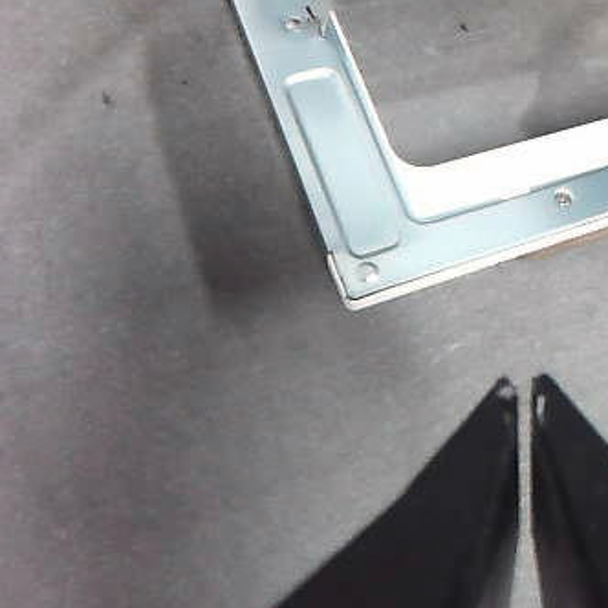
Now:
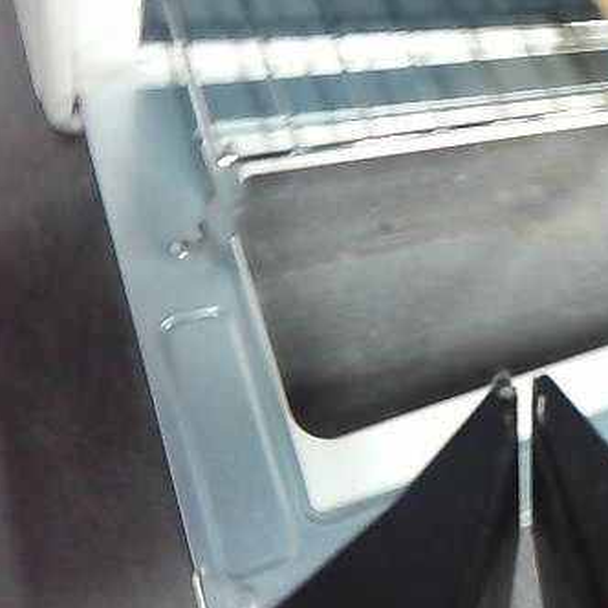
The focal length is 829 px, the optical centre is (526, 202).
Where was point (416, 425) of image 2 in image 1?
[496, 162]
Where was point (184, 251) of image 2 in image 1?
[296, 28]
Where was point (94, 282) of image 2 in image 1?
[231, 73]
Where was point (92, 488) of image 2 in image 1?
[248, 220]
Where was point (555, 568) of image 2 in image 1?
on the gripper
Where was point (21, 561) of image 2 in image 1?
[201, 269]
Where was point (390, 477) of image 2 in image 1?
[478, 197]
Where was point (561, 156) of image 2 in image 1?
out of view
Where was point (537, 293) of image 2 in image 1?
[602, 78]
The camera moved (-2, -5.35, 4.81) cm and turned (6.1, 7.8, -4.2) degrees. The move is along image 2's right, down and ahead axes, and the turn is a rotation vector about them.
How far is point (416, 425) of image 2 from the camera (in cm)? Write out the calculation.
In image 1: (496, 162)
Lens distortion: small
With the camera's turn undone = (496, 162) rotated by (-6.1, -7.8, 4.2) degrees = (381, 244)
Parallax in y = 244 − 425 = -181 px
Pixels from centre = 244 − 202 = 42 px
Depth = (focal length × move down − pixels from centre × move ahead) ÷ parallax = (829 × (-5.35) − 42 × 4.81) ÷ (-181) = (-4435.15 − 202.02) ÷ (-181) = -4637.17 ÷ (-181) = 25.6 cm
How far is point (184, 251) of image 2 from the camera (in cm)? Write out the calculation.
In image 1: (296, 28)
Lens distortion: small
With the camera's turn undone = (296, 28) rotated by (-6.1, -7.8, 4.2) degrees = (185, 92)
Parallax in y = 92 − 251 = -159 px
Pixels from centre = 92 − 202 = -110 px
Depth = (focal length × move down − pixels from centre × move ahead) ÷ parallax = (829 × (-5.35) − (-110) × 4.81) ÷ (-159) = (-4435.15 − (-529.1)) ÷ (-159) = -3906.05 ÷ (-159) = 24.6 cm
